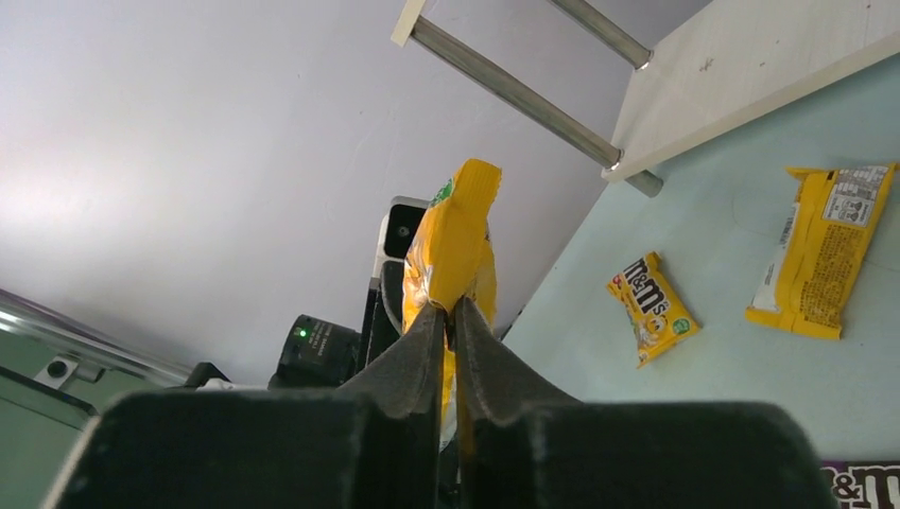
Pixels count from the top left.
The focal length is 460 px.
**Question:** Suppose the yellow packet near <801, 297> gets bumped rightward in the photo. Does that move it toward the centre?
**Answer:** no

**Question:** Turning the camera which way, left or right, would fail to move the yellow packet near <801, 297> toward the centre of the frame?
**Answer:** left

